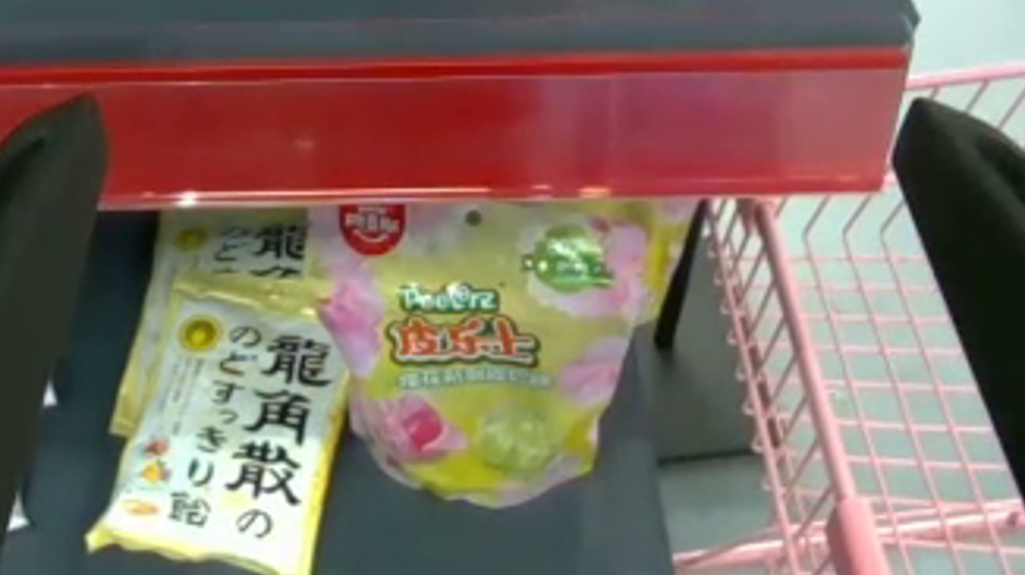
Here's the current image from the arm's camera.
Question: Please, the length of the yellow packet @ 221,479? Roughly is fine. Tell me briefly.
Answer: Around 18 cm long.

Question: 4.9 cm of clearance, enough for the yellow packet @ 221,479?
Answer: No

